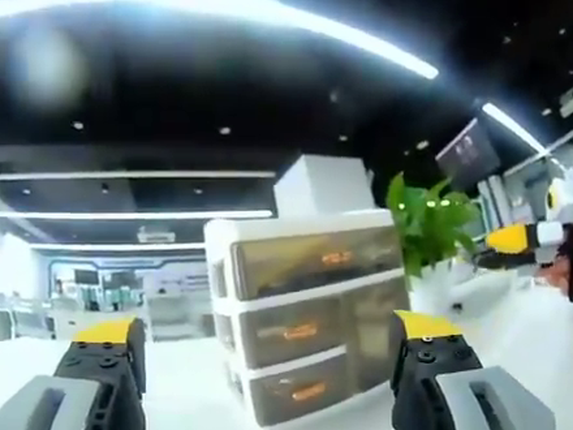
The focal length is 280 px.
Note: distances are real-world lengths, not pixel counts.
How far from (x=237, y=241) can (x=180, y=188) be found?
404.0 centimetres

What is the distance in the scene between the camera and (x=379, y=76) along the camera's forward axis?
2.66 m

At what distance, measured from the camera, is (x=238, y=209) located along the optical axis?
4898 mm

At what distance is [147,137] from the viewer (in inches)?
106.45

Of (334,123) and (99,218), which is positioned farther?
(99,218)

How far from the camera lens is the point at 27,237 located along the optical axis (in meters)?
3.81

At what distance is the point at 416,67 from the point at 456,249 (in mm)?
2367

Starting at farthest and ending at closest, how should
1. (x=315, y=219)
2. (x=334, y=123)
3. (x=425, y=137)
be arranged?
(x=425, y=137) → (x=334, y=123) → (x=315, y=219)

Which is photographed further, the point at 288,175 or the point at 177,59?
the point at 288,175

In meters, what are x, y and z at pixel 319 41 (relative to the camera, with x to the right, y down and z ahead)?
(0.331, -1.549, 2.126)

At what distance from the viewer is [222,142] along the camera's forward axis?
3126 millimetres

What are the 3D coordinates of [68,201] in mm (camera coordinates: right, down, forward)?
(-3439, -133, 3385)

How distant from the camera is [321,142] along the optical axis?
3582 millimetres

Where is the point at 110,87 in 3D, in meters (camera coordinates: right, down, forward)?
(-1.595, -1.130, 1.940)

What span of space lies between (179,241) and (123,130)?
313.4cm

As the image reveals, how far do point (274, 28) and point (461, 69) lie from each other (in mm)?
2431

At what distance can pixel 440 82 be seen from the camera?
2.81 meters

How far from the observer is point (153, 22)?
5.054 feet

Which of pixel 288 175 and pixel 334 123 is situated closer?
pixel 334 123

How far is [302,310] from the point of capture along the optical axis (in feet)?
0.88

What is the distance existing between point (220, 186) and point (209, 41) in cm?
253.2

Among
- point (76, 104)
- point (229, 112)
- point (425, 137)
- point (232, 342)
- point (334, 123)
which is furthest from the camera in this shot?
point (425, 137)

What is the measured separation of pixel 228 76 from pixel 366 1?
1449 mm
